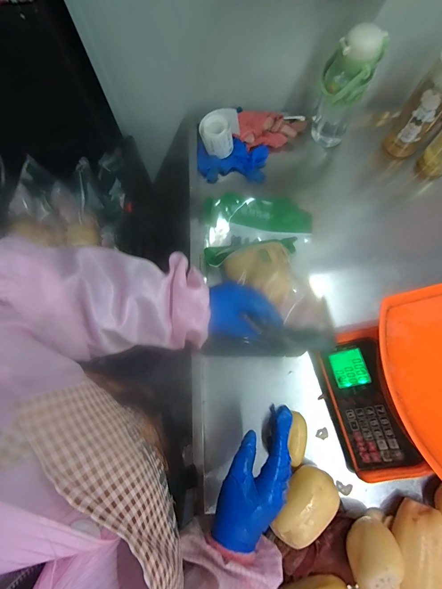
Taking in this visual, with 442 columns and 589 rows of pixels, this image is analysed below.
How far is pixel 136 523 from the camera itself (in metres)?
0.227

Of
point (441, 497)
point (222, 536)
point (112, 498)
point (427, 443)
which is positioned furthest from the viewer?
point (441, 497)

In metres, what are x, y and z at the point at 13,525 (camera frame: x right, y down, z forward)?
(-0.107, 0.119, 0.154)

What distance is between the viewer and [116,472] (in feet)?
0.784

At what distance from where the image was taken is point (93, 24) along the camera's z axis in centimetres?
54.7

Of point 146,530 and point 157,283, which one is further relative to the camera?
point 157,283

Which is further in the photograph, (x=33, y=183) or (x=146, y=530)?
(x=33, y=183)

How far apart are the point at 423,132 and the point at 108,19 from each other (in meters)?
0.639

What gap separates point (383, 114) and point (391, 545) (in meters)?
0.846

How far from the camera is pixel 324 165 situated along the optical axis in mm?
746

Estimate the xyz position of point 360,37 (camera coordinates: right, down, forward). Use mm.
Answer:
(228, -420, 488)

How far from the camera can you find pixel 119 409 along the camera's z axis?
0.980 ft

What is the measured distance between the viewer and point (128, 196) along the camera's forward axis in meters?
0.751

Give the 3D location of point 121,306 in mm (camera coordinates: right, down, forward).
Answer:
(-119, 15, 358)

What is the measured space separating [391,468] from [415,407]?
0.104 metres

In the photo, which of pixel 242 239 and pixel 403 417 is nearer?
pixel 403 417

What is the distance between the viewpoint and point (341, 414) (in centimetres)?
50.5

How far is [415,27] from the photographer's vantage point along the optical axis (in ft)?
1.857

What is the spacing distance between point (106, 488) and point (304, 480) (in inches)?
13.36

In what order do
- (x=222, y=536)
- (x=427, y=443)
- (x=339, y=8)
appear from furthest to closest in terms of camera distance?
(x=339, y=8) > (x=427, y=443) > (x=222, y=536)

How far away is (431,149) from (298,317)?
49.9cm

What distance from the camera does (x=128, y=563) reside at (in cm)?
20.5

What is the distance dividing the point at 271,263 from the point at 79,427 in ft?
1.219
